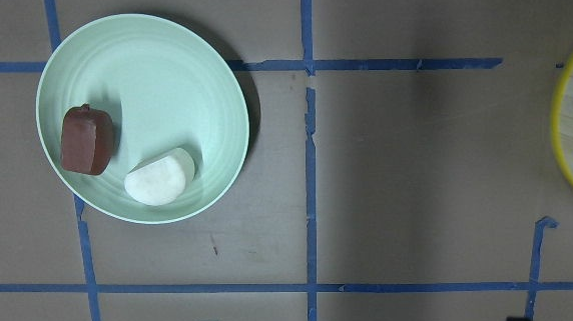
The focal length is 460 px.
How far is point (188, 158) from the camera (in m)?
0.450
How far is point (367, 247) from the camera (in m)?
0.495
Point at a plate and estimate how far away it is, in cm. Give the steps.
Location: (143, 69)
Edges: (64, 41), (219, 196)
Size in the image = sqrt((219 - 64)^2 + (196 - 41)^2) = 219 px
Actual size ≈ 19.7 cm
Distance from the camera = focal length * actual size / size in the image = 460 * 19.7 / 219 = 41.4 cm
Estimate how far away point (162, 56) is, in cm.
43.9
